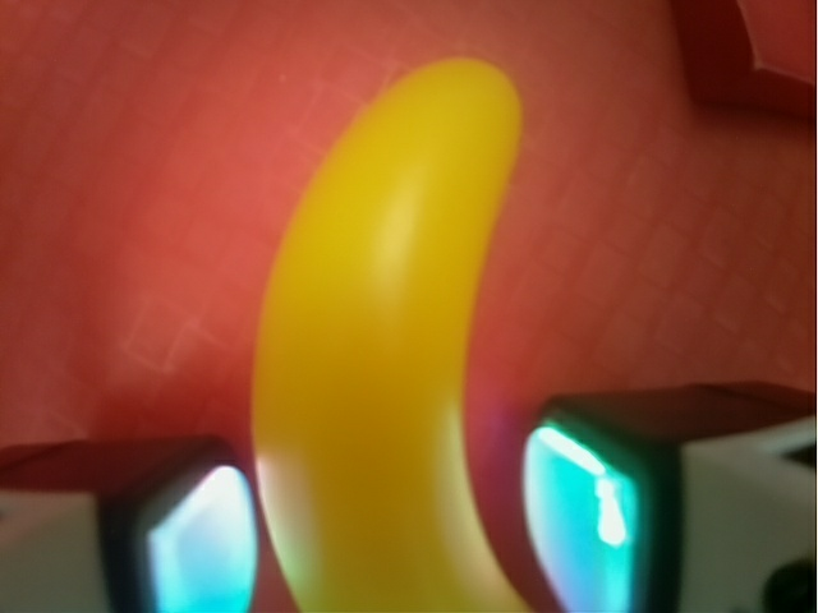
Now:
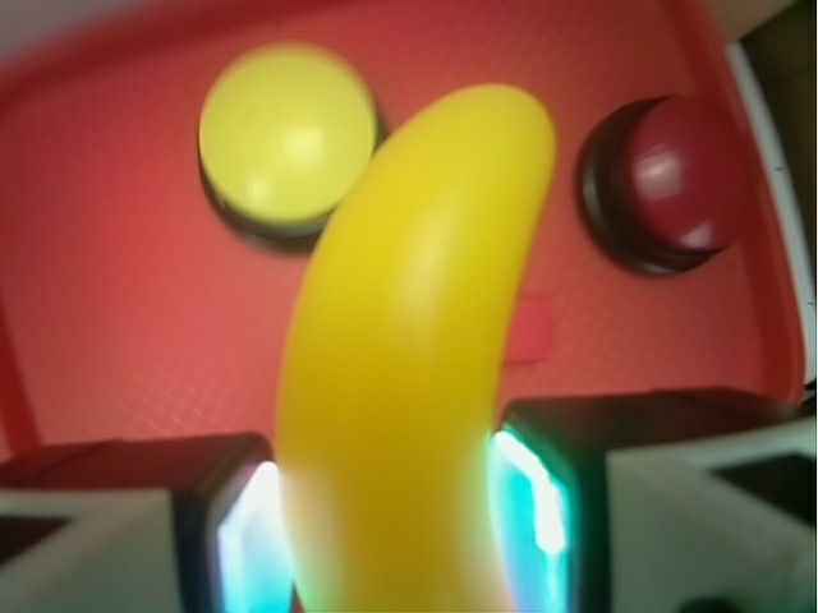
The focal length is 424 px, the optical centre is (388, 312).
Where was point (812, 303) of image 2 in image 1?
out of view
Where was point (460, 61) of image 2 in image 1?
out of view
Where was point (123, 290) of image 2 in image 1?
out of view
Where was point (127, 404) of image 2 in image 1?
[87, 195]
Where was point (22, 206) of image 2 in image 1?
out of view
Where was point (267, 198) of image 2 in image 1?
out of view
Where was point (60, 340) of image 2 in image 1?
out of view
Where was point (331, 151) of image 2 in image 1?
out of view
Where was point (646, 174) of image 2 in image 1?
out of view
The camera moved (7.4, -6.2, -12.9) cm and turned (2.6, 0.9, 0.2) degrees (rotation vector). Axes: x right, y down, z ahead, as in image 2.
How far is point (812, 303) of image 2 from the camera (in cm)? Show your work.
Same point in image 1: out of view, so can't triangulate
Depth by eye ≈ 24.1 cm
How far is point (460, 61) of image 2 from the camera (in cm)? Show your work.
Same point in image 1: out of view, so can't triangulate
Depth by eye ≈ 21.4 cm
